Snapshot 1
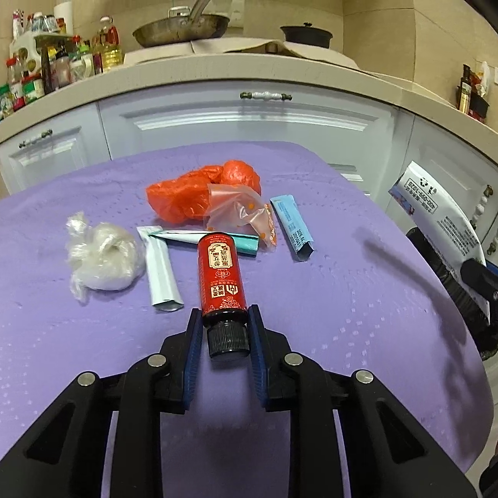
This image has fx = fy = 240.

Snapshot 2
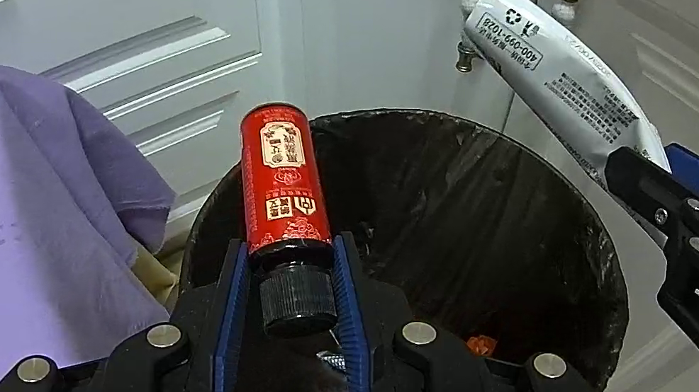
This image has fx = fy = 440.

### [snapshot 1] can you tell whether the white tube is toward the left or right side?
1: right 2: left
2

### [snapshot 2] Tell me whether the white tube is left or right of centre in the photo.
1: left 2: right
2

